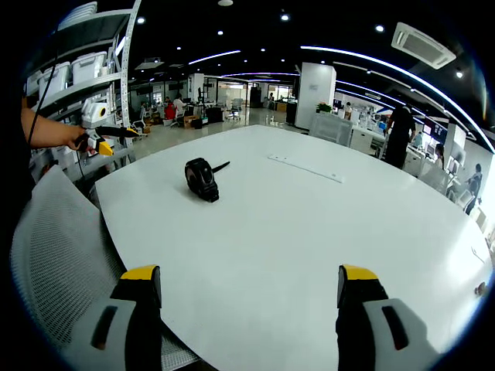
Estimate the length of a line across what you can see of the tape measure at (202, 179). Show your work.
Actual span ≈ 8.4 cm
Edges: (198, 195), (207, 161)
Apparent span = sqrt((207 - 198)^2 + (195 - 161)^2) = 35 px
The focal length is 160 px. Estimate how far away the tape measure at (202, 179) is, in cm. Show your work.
Distance from the camera = focal length * actual span / apparent span = 160 * 8.4 / 35 = 38.4 cm
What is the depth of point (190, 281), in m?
0.21
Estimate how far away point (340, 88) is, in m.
4.81
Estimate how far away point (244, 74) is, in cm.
503.8
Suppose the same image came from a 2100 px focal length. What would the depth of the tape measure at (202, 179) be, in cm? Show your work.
Distance from the camera = focal length * actual span / apparent span = 2100 * 8.4 / 35 = 504.0 cm
